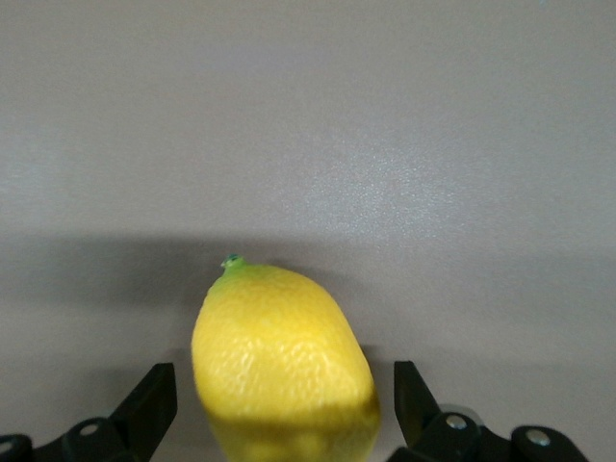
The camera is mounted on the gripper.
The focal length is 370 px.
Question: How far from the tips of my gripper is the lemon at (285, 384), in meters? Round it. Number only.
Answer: 0.05

